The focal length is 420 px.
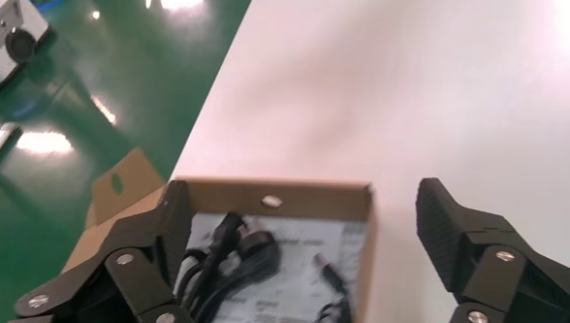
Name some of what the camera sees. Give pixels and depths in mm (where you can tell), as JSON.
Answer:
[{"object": "box", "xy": [282, 198], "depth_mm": 348}, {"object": "power cord", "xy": [260, 258]}]

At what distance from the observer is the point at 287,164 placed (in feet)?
1.313

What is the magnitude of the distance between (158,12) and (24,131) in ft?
2.927

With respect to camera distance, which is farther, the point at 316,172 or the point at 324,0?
the point at 324,0

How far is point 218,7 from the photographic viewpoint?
2.099m

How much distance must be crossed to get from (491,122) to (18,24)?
2461 millimetres

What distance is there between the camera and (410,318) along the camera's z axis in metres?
0.293

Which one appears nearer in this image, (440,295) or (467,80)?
(440,295)

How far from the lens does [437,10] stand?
1.673 ft

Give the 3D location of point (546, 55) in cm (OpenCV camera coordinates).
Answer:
(26.3, -10.6, 43.2)

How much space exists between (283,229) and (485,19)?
33.9 cm

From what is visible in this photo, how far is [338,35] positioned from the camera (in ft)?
1.684

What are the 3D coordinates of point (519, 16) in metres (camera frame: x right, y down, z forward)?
(0.260, -0.160, 0.476)

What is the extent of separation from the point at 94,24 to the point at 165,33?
0.497 metres

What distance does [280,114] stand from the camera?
445 millimetres

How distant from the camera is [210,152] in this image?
0.429 m

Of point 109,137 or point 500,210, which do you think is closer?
point 500,210

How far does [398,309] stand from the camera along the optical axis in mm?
298
